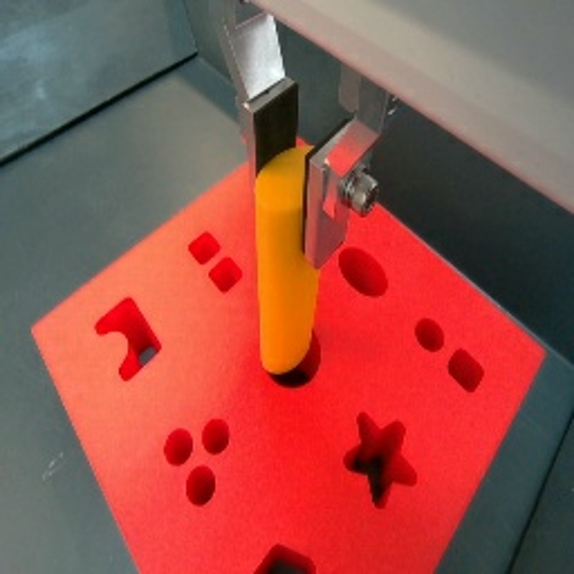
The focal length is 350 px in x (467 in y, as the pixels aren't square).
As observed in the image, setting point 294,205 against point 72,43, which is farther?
point 72,43

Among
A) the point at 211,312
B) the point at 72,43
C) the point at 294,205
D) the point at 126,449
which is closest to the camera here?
the point at 294,205

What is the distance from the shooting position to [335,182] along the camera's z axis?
110 mm

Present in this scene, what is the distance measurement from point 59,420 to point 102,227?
13.8 cm

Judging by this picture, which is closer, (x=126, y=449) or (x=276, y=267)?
(x=276, y=267)

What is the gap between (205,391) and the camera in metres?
0.201

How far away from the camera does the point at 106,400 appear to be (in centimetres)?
19.8

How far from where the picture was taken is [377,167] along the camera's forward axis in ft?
1.071

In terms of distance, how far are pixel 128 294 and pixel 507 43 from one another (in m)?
0.225

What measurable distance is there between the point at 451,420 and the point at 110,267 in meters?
0.229

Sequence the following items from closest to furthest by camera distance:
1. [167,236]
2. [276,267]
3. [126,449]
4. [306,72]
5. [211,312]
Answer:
1. [276,267]
2. [126,449]
3. [211,312]
4. [167,236]
5. [306,72]

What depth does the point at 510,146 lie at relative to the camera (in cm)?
6.2

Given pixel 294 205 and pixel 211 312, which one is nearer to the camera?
pixel 294 205

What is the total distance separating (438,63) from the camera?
6.5cm

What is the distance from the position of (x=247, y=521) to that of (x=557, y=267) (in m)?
0.247

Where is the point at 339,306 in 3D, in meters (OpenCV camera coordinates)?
(0.039, 0.009, 0.229)

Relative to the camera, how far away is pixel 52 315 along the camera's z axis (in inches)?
8.83

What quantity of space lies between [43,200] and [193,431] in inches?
10.53

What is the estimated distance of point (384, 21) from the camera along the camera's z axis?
6.9 cm

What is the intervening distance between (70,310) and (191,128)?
222 mm

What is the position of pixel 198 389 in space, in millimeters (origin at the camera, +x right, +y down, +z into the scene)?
(-47, 44, 202)

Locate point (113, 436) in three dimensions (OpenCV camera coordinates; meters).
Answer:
(-0.091, 0.061, 0.189)

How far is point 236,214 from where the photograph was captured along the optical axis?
0.265m
